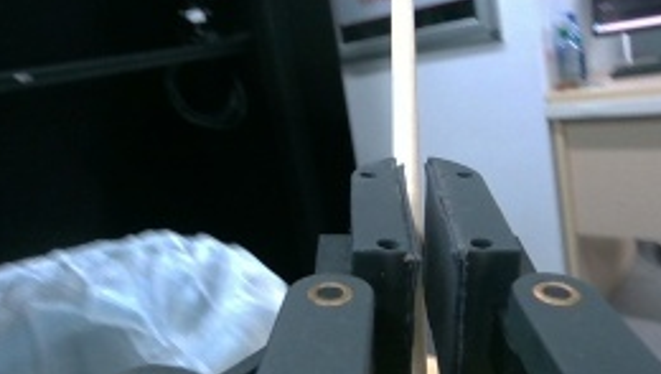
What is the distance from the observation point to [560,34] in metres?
1.454

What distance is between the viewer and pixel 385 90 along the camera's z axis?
1.818m

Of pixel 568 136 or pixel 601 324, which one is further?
pixel 568 136

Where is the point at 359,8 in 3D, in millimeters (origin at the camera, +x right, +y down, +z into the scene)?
(97, -574, 1761)

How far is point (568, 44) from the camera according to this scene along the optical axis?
57.36 inches

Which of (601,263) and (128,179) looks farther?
(601,263)

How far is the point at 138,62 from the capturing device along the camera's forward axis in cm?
145.4

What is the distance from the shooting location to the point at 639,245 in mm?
1984

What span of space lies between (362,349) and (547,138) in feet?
5.169

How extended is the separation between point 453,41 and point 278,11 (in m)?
0.526

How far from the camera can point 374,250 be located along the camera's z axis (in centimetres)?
7.7

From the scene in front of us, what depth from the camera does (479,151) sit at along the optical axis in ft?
5.436

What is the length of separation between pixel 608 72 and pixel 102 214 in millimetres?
1460

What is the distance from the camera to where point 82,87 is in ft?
4.546

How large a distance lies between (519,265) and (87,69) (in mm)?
1459

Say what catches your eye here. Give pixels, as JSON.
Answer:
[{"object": "thin wooden stick", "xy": [405, 57]}]

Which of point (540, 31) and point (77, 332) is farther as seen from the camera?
point (540, 31)

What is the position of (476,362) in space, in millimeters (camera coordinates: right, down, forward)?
(21, 25, 79)
